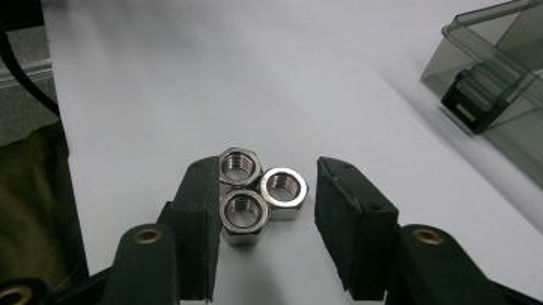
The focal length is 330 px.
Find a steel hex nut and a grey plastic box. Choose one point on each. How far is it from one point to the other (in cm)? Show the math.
Steel hex nut: at (280, 179), depth ≈ 14.2 cm
Grey plastic box: at (491, 74), depth ≈ 15.9 cm
Difference in the image plane ≈ 11.7 cm
Depth difference = 15.9 - 14.2 = 1.7 cm
Straight-line distance = sqrt(difference in the image plane^2 + depth difference^2) = sqrt(11.7^2 + 1.7^2) = 11.8 cm
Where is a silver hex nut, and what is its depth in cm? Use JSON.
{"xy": [241, 167], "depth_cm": 14.9}
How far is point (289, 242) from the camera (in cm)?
14.0
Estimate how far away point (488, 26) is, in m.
0.188
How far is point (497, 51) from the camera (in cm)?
15.5
